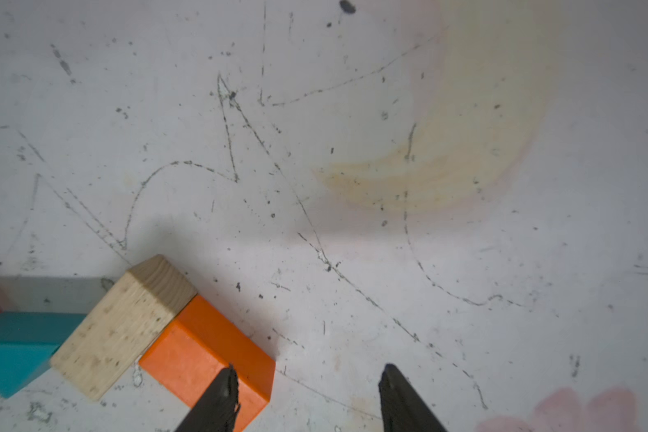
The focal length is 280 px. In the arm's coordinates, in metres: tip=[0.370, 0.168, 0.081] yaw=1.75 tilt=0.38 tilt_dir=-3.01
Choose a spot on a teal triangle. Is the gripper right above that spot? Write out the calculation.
Teal triangle: pixel (3, 348)
Spot straight below the gripper: (304, 311)
Offset right in the image ~ -0.139 m
Offset up in the image ~ -0.006 m
Image right, in the arm's axes = (cos(yaw), sin(yaw)) = (cos(1.75), sin(1.75)) = (-0.178, 0.984)
Image up, in the arm's axes = (-sin(yaw), cos(yaw)) = (-0.984, -0.178)
Move = offset right * image right + offset up * image up = -0.139 * (-0.178, 0.984) + (-0.006) * (-0.984, -0.178) = (0.031, -0.136) m
Target = tip + move = (0.370, 0.168) + (0.031, -0.136) = (0.401, 0.032) m
Length of the move = sqrt(0.031**2 + (-0.136)**2) = 0.139 m
Lined up (within 0.02 m)? 0.139 >= 0.02, so no
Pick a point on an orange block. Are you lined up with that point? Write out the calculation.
Orange block: pixel (200, 342)
Spot straight below the gripper: (304, 311)
Offset right in the image ~ -0.048 m
Offset up in the image ~ -0.003 m
Image right, in the arm's axes = (cos(yaw), sin(yaw)) = (cos(1.75), sin(1.75)) = (-0.178, 0.984)
Image up, in the arm's axes = (-sin(yaw), cos(yaw)) = (-0.984, -0.178)
Move = offset right * image right + offset up * image up = -0.048 * (-0.178, 0.984) + (-0.003) * (-0.984, -0.178) = (0.011, -0.047) m
Target = tip + move = (0.370, 0.168) + (0.011, -0.047) = (0.381, 0.121) m
Length of the move = sqrt(0.011**2 + (-0.047)**2) = 0.048 m
Lined up (within 0.02 m)? 0.048 >= 0.02, so no
